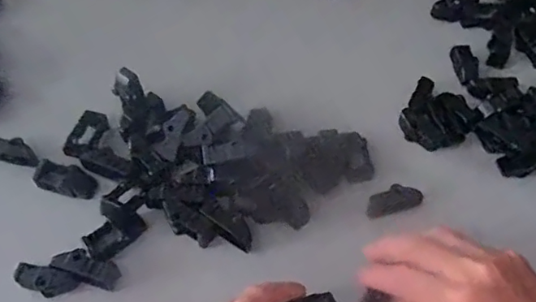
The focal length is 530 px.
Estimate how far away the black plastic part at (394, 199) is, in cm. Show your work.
Edge pixels: (366, 210), (423, 195)
Actual size: about 4.9 cm
Apparent size = sqrt((423 - 366)^2 + (210 - 195)^2) = 59 px
Depth = focal length * actual size / apparent size = 530 * 4.9 / 59 = 44.0 cm
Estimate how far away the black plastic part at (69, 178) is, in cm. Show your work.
Edge pixels: (35, 170), (97, 188)
Actual size: about 5.6 cm
Apparent size = sqrt((97 - 35)^2 + (188 - 170)^2) = 65 px
Depth = focal length * actual size / apparent size = 530 * 5.6 / 65 = 45.7 cm
